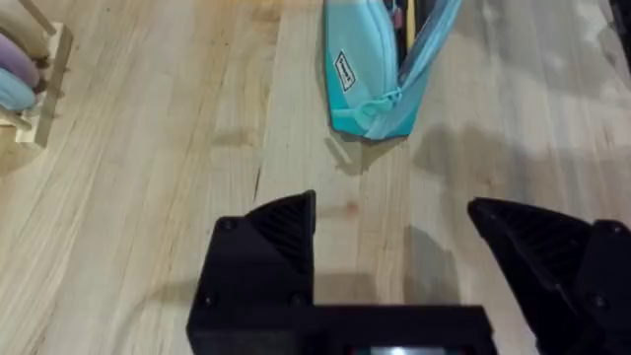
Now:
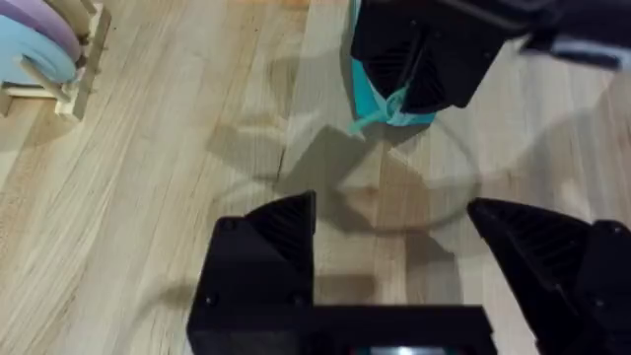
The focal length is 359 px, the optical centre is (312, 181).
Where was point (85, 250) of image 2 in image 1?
[54, 287]
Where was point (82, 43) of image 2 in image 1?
[41, 67]
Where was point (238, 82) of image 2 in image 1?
[209, 99]
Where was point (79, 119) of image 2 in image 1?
[42, 147]
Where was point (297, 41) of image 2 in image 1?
[269, 55]
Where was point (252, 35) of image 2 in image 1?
[223, 49]
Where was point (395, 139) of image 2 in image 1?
[373, 154]
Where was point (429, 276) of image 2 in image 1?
[413, 293]
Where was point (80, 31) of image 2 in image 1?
[37, 54]
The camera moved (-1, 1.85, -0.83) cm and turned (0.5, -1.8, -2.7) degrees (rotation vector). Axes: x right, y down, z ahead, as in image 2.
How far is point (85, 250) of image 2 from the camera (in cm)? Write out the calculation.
In image 1: (54, 287)
Lens distortion: small
Without the rotation = (54, 287) rotated by (-0.5, 1.8, 2.7) degrees = (65, 276)
Shift in y = 276 - 250 = 26 px
Pixels from centre = 276 - 181 = 95 px
Depth = (focal length * move down - pixels from centre * move ahead) / shift = (359 * 1.85 - 95 * (-0.83)) / 26 = (664.15 - (-78.85)) / 26 = 743 / 26 = 28.6 cm
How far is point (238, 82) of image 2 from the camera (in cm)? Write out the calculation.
In image 1: (209, 99)
Lens distortion: small
Without the rotation = (209, 99) rotated by (-0.5, 1.8, 2.7) degrees = (225, 99)
Shift in y = 99 - 82 = 17 px
Pixels from centre = 99 - 181 = -82 px
Depth = (focal length * move down - pixels from centre * move ahead) / shift = (359 * 1.85 - (-82) * (-0.83)) / 17 = (664.15 - 68.06) / 17 = 596.09 / 17 = 35.1 cm
